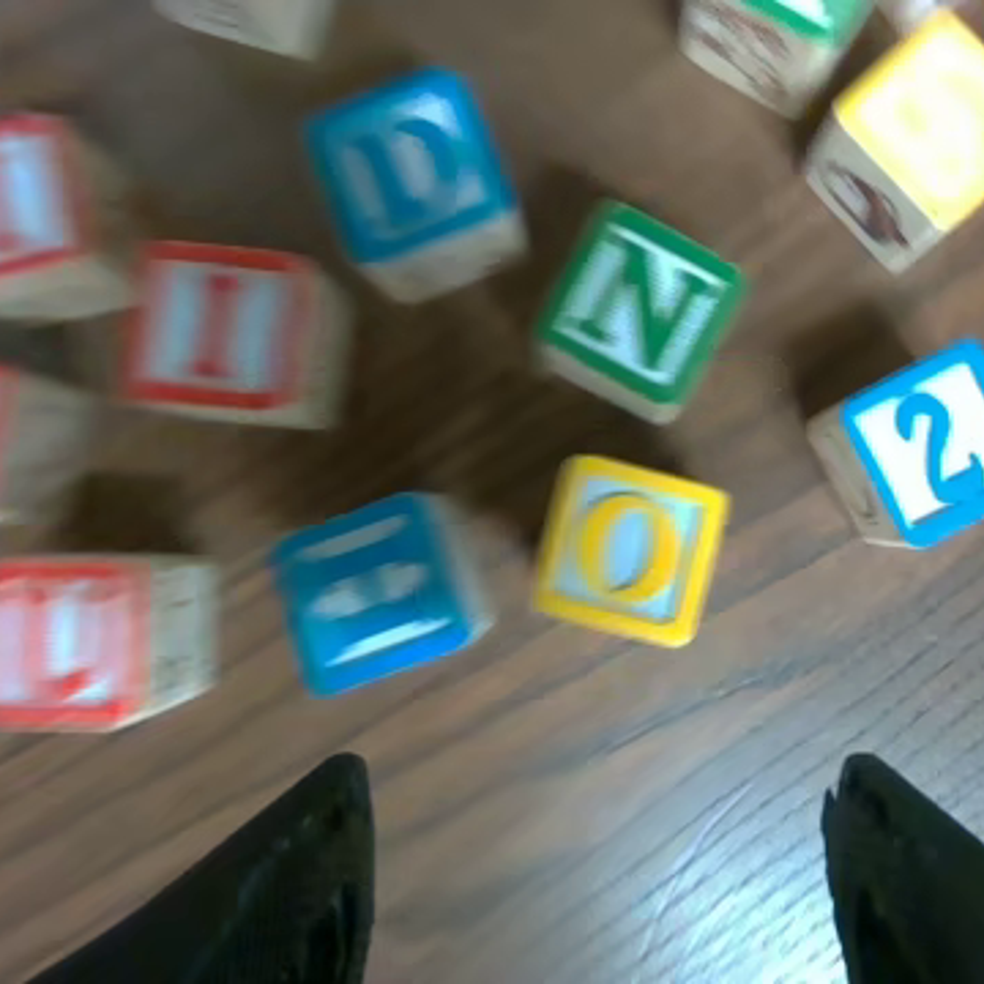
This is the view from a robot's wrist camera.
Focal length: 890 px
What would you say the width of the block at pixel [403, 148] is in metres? 0.032 m.
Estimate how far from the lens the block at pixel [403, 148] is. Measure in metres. 0.164 m.
